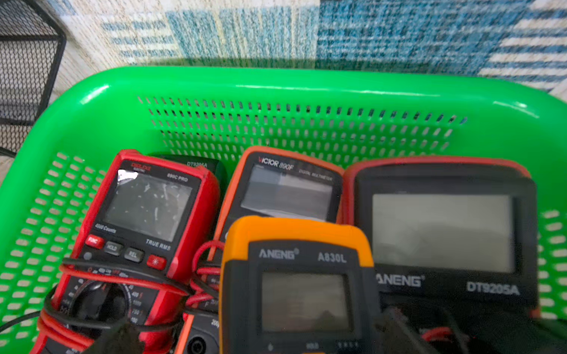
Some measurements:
| the bright green perforated plastic basket at 291,82 depth from viewpoint | 181 millimetres |
| the orange-and-grey ANENG handheld multimeter at 303,302 depth from viewpoint | 104 millimetres |
| the point at 190,292/the point at 480,144 closer to camera | The point at 190,292 |
| proximity winner the point at 428,72 vs the point at 453,91 | The point at 453,91 |
